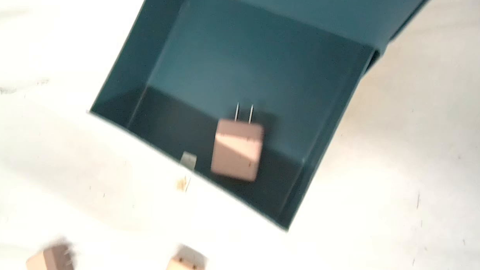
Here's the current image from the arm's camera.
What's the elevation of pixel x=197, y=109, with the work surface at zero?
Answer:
0.058 m
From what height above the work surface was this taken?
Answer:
0.322 m
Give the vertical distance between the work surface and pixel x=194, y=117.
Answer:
0.057 m
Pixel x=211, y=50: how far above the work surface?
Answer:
0.072 m
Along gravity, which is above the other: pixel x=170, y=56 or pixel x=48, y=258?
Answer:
pixel x=170, y=56
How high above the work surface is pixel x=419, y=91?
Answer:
0.000 m
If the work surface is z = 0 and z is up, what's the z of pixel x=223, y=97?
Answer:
0.061 m
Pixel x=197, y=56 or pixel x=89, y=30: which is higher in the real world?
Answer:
pixel x=197, y=56
